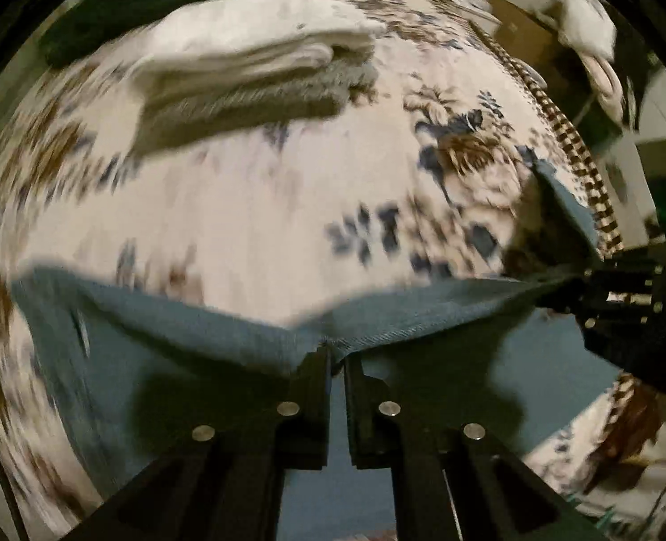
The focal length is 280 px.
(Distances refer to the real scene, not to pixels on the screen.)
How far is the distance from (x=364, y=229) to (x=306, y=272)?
71mm

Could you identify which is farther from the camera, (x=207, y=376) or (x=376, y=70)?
(x=376, y=70)

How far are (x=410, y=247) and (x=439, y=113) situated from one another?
0.738 ft

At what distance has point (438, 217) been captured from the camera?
27.7 cm

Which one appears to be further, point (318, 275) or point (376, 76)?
point (376, 76)

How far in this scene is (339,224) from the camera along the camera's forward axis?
26.6 cm

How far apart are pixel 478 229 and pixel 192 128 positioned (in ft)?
1.201

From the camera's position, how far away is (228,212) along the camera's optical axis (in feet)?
0.855

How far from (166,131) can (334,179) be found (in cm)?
23.6

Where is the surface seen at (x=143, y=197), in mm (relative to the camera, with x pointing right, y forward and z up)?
(-221, 255, 87)

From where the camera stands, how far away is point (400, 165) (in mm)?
291

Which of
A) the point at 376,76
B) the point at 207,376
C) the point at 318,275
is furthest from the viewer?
the point at 376,76

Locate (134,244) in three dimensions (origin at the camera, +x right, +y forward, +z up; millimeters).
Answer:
(-218, 241, 31)

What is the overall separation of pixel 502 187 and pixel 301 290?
0.936 feet

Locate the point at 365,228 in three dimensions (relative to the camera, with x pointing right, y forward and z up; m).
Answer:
(0.032, 0.267, 0.042)

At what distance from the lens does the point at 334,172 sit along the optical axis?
0.282 m

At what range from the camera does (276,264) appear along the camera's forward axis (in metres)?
0.252

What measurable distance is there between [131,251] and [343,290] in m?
0.234

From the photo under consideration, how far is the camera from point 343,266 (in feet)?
0.842

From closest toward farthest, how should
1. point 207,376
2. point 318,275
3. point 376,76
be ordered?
point 207,376 < point 318,275 < point 376,76

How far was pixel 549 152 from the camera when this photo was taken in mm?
330

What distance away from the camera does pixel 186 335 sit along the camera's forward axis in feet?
0.553
